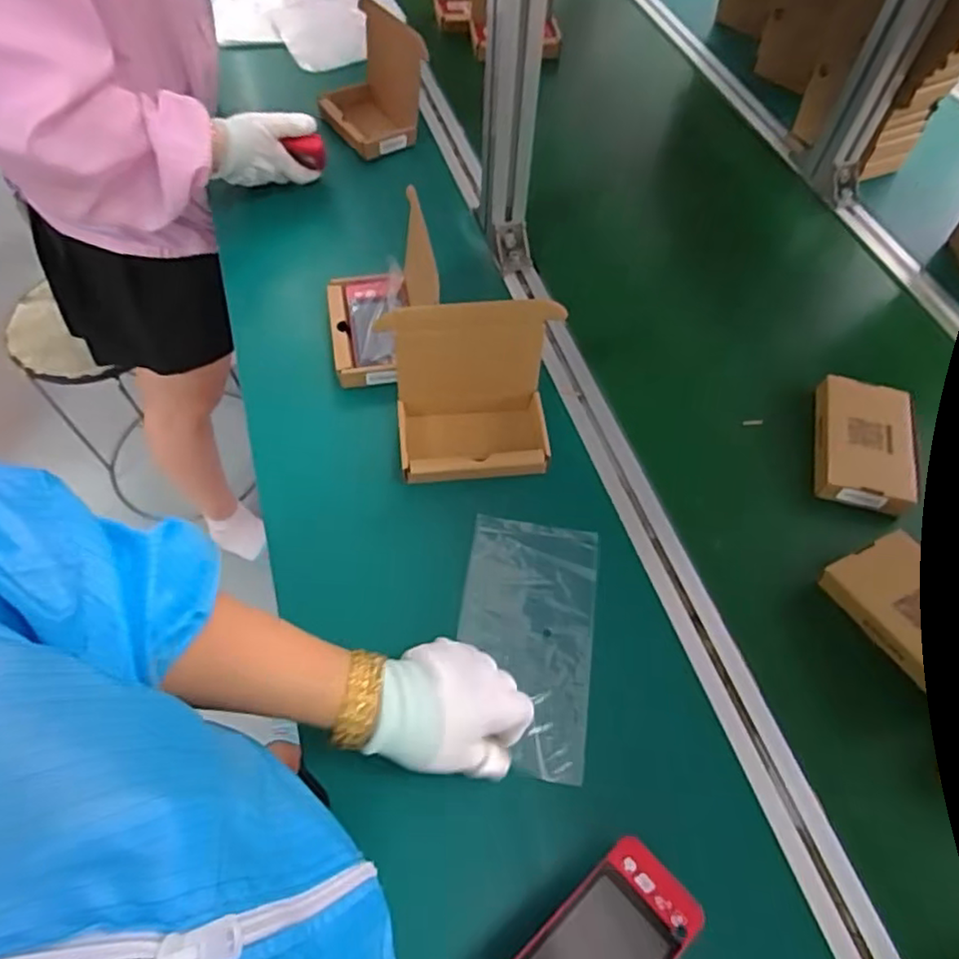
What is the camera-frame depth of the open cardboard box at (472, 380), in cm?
56.4
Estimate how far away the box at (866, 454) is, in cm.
61.8
